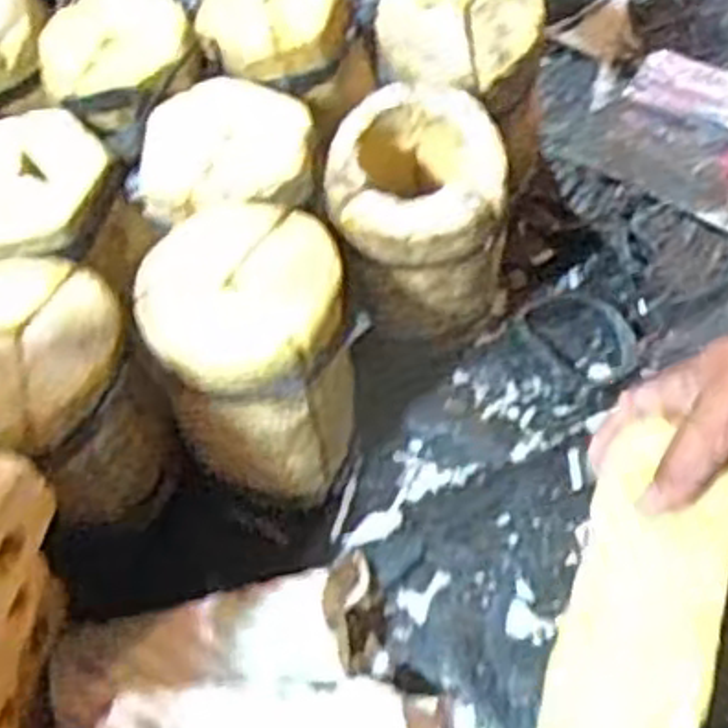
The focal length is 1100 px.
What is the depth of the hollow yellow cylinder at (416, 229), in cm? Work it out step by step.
Edge pixels: (416, 85), (416, 342)
Actual size ≈ 14.0 cm
Size in the image = 342 - 85 = 257 px
Depth = focal length · actual size / size in the image = 1100 · 14.0 / 257 = 59.9 cm
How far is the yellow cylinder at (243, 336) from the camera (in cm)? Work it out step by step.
Edge pixels: (249, 201), (249, 495)
Actual size ≈ 14.9 cm
Size in the image = 495 - 201 = 294 px
Depth = focal length · actual size / size in the image = 1100 · 14.9 / 294 = 55.7 cm
